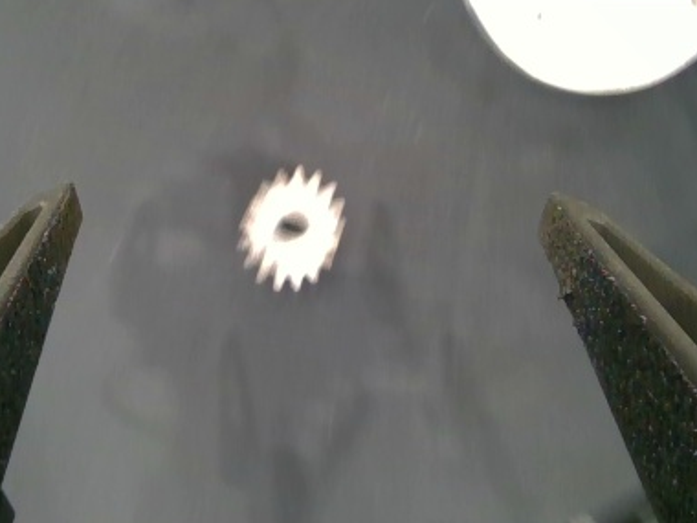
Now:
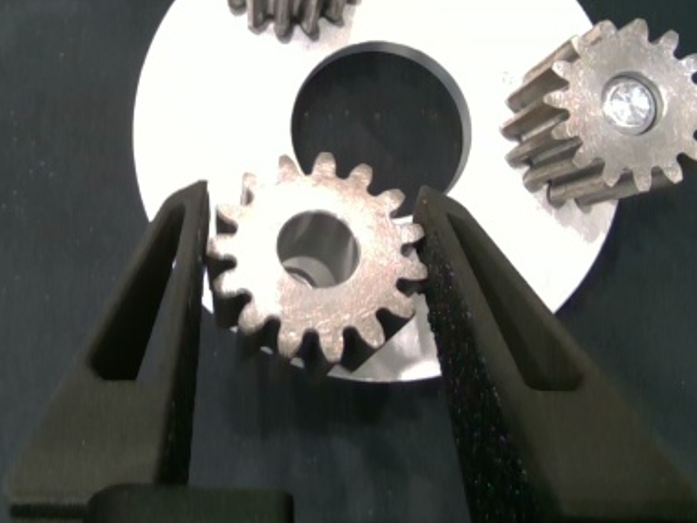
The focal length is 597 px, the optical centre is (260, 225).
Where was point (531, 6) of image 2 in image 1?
out of view
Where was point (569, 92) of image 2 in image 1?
out of view
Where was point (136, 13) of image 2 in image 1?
out of view
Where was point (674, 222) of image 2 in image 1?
out of view
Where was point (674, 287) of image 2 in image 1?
out of view
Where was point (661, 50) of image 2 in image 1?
out of view
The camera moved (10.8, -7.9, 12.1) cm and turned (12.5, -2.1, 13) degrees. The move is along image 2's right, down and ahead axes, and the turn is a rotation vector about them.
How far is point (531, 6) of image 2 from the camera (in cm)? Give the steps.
Same point in image 1: out of view, so can't triangulate
Depth by eye ≈ 17.4 cm
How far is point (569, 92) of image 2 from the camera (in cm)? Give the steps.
Same point in image 1: out of view, so can't triangulate
Depth by eye ≈ 14.1 cm
